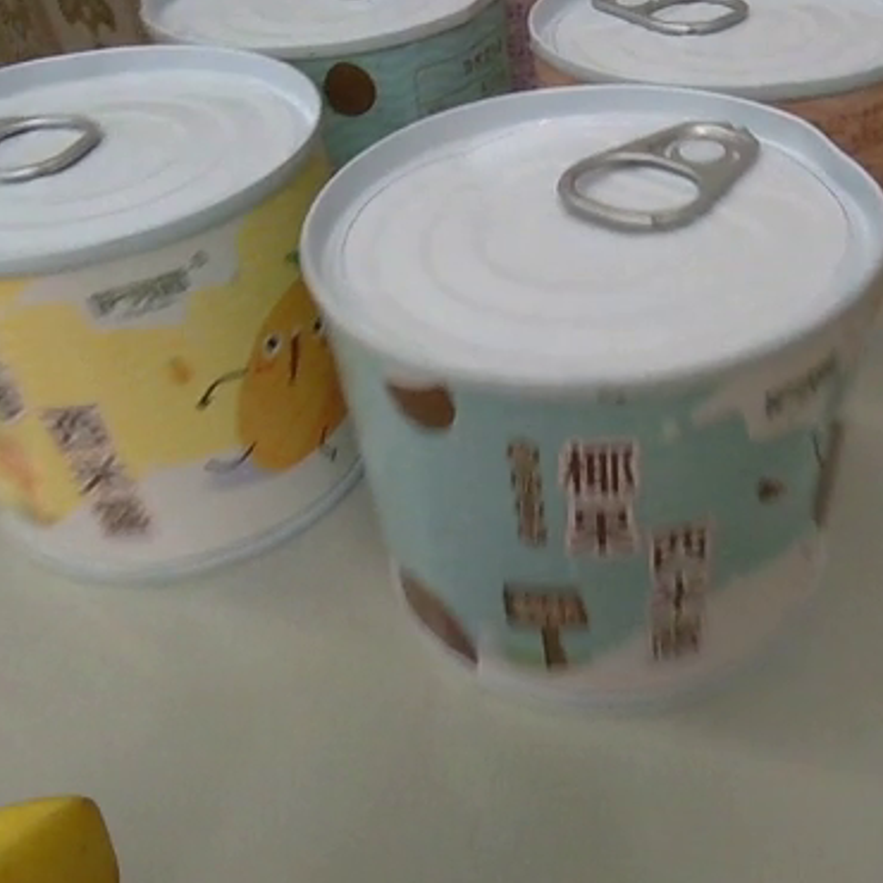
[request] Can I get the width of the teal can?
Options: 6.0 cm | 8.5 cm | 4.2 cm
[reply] 6.0 cm
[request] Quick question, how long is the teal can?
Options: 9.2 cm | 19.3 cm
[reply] 9.2 cm
